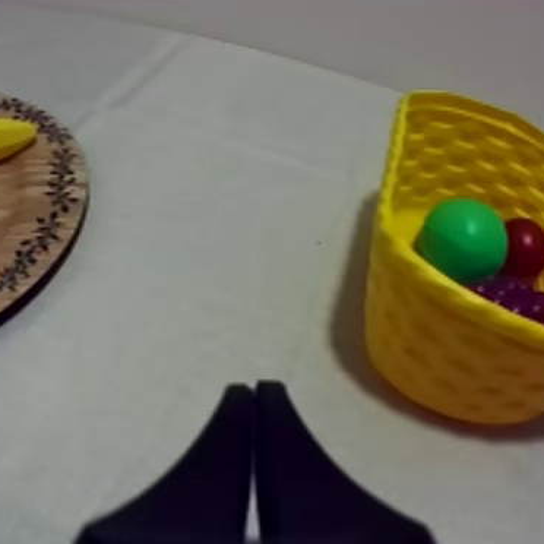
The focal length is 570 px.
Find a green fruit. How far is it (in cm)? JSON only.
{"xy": [462, 239], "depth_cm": 36.0}
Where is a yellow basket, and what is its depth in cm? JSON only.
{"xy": [490, 367], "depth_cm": 26.4}
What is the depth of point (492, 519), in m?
0.275
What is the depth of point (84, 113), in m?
0.464
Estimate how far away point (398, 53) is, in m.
0.580
